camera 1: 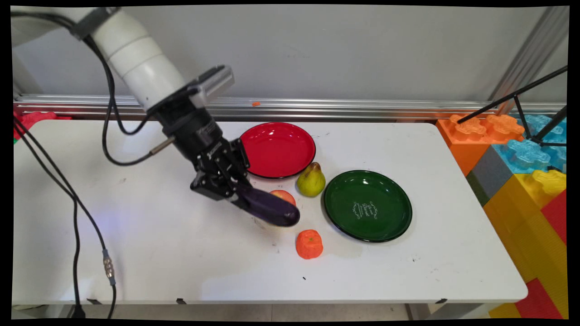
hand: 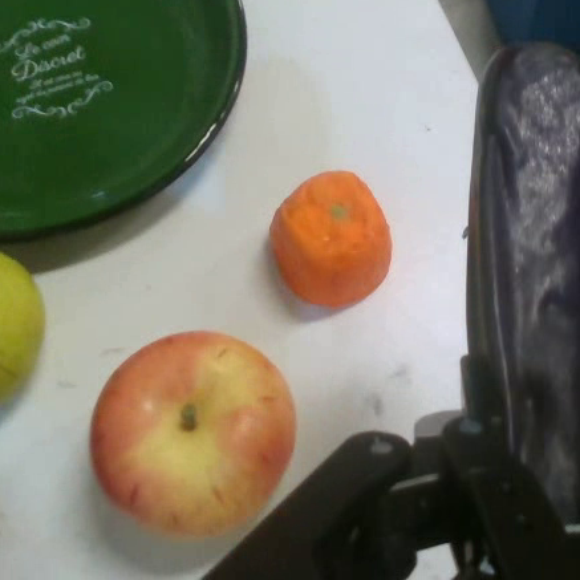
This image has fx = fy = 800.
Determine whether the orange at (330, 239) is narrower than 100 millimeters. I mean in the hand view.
yes
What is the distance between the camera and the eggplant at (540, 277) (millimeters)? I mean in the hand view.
170 millimeters
